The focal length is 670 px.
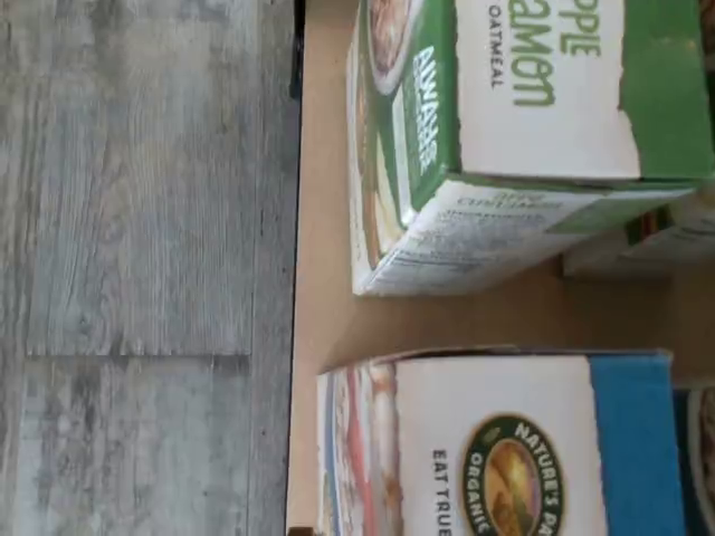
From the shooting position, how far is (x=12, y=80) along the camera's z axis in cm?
43.3

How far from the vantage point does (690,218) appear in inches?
9.39

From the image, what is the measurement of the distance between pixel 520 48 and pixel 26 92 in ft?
1.25

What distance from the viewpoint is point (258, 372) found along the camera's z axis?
1.355 ft

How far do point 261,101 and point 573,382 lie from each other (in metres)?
0.35

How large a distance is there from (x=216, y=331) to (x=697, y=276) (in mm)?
278

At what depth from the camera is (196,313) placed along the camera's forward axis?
41.6 cm

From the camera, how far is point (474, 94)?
15.1 cm

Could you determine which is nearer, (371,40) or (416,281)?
(371,40)

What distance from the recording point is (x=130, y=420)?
40.2 centimetres

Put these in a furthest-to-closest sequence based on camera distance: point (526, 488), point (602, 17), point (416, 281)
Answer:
point (416, 281) > point (602, 17) > point (526, 488)

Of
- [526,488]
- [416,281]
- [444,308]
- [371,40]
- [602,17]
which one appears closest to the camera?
[526,488]

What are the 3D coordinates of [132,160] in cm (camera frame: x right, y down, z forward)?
(-14.9, -7.6, 43.0)

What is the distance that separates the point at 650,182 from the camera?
15.4 cm

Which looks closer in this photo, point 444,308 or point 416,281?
point 416,281

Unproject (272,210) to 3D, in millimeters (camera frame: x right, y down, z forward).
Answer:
(-61, -45, 432)

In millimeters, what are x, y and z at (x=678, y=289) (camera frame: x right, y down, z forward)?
(168, 5, 365)

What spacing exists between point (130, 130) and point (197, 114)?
0.04 meters

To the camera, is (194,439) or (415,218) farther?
(194,439)

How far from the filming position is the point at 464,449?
0.447ft

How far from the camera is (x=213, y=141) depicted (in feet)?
1.43

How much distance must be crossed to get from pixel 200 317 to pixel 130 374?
0.173ft

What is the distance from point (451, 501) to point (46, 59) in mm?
420
